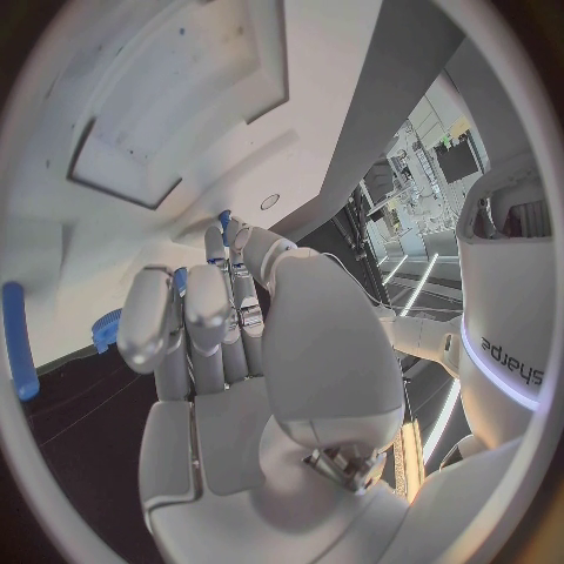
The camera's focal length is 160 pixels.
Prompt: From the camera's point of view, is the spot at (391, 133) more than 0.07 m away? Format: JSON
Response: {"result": true}

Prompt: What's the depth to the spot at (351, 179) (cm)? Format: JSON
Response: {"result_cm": 27.8}

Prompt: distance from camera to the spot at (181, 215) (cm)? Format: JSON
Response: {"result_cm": 9.4}

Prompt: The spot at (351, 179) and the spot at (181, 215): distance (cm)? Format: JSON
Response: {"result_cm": 31.6}

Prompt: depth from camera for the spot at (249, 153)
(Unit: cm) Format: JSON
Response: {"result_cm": 8.4}

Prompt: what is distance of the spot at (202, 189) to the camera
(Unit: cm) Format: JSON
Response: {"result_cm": 8.6}

